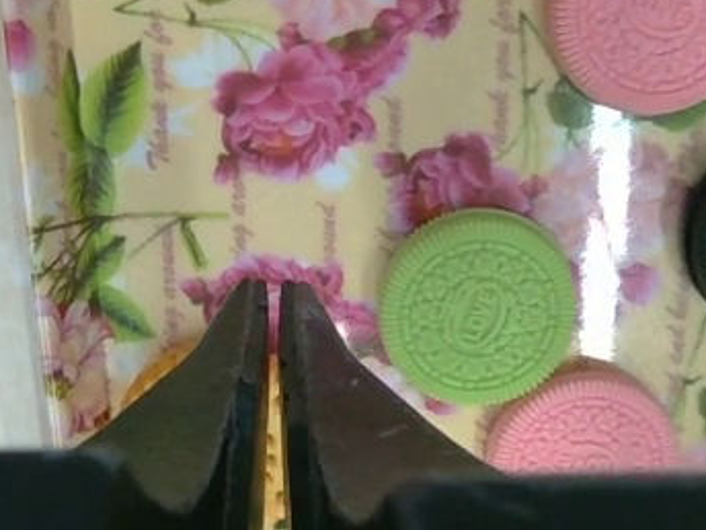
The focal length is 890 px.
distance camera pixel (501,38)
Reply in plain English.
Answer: 7.5 inches from the camera.
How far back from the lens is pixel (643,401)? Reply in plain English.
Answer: It's roughly 8.5 inches from the lens.
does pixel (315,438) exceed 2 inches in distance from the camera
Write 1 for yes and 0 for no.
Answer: 1
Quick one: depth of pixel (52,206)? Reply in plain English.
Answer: I'd say 7.4 inches.
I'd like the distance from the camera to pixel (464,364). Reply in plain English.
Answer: Somewhere near 8.1 inches.
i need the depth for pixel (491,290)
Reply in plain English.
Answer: 7.9 inches from the camera.
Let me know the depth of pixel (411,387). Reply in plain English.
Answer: The camera is 8.4 inches from pixel (411,387).
